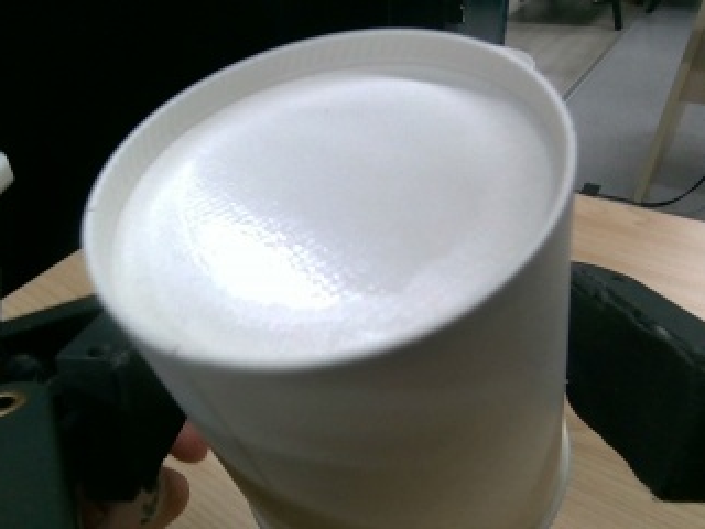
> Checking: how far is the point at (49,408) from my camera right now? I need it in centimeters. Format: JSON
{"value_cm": 6.1}
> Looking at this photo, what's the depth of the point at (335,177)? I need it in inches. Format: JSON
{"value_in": 2.6}
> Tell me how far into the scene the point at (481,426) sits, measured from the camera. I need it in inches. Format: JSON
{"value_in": 2.5}
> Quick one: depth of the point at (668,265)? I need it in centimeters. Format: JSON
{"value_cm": 38.5}
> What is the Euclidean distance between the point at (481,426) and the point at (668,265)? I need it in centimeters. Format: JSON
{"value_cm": 39.8}
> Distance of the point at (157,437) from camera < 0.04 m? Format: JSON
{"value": false}
